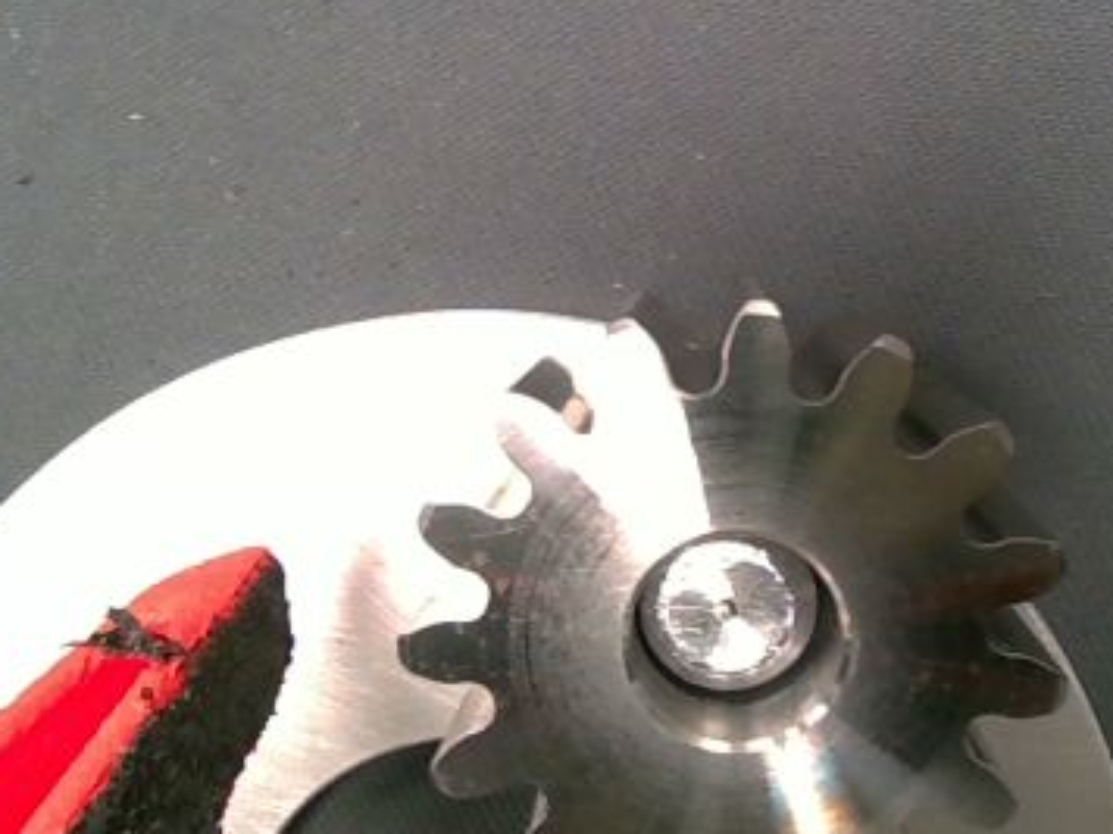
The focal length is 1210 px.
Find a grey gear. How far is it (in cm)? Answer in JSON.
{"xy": [739, 629], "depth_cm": 9.2}
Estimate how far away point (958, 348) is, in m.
0.126
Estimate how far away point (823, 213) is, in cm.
12.5
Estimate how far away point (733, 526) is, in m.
0.089
